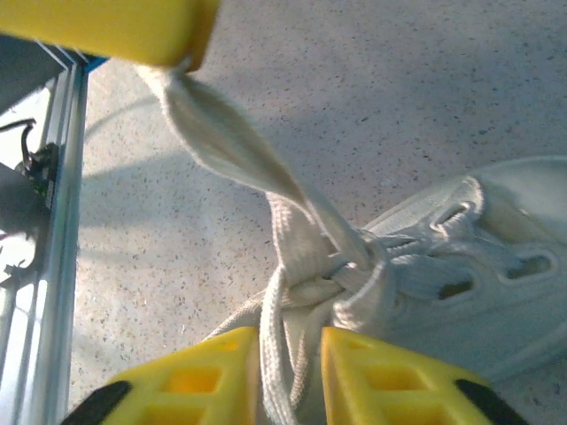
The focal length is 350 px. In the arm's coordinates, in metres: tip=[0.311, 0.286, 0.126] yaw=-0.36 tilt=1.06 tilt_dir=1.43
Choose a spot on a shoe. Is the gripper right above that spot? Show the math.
Shoe: at (454, 278)
Spot straight below the gripper: (323, 363)
Gap right in the picture ≈ 0.050 m
Gap up in the picture ≈ 0.029 m
Picture right, in the arm's axes = (cos(yaw), sin(yaw)) = (cos(-0.36), sin(-0.36)) = (0.936, -0.352)
Picture up, in the arm's axes = (-sin(yaw), cos(yaw)) = (0.352, 0.936)
Move = gap right × picture right + gap up × picture up = 0.050 × (0.936, -0.352) + 0.029 × (0.352, 0.936) = (0.057, 0.010) m
New position = tip + move = (0.311, 0.286) + (0.057, 0.010) = (0.368, 0.296) m
Length of the move = √(0.057² + 0.010²) = 0.058 m
Lined up (within 0.02 m)? 0.058 ≥ 0.02, so no
